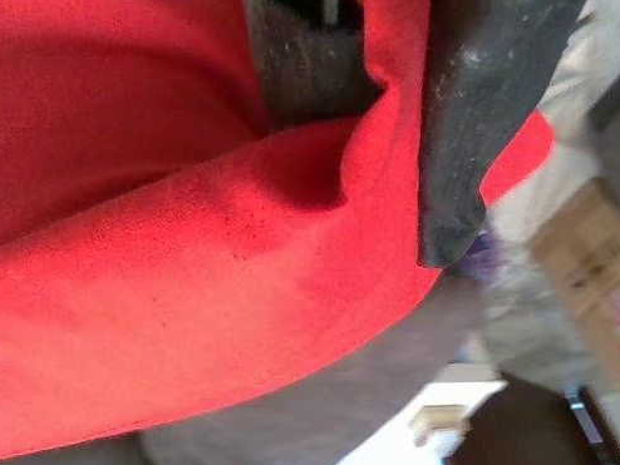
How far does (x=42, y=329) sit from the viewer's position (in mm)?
78

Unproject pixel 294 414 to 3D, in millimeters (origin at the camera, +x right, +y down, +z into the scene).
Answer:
(-17, 195, 525)

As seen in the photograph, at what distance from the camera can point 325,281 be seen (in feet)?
0.221

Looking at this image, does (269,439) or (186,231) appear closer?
(186,231)

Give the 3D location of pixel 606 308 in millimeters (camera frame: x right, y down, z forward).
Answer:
(635, 164, 1017)

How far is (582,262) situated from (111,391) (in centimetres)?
119.6

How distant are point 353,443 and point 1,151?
57.7 cm

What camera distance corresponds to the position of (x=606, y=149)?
0.893 meters

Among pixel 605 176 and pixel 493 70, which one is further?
pixel 605 176

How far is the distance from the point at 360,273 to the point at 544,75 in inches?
1.38

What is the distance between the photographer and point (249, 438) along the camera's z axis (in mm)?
576

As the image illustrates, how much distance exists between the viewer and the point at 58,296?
0.075 m

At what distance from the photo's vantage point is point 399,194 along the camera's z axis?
6.3 cm

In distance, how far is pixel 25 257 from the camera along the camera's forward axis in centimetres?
7.6

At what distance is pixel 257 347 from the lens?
0.249 ft

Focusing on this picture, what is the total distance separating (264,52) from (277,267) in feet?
0.087

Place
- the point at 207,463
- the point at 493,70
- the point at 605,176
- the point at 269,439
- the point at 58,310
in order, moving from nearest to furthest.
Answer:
the point at 493,70, the point at 58,310, the point at 269,439, the point at 207,463, the point at 605,176

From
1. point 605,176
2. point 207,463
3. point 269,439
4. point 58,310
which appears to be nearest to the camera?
point 58,310

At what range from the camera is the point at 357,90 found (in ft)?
0.194

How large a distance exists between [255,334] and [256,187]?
2.4 centimetres

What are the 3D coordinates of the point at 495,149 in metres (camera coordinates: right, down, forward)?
(0.024, -0.011, 0.063)

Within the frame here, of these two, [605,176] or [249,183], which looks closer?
[249,183]
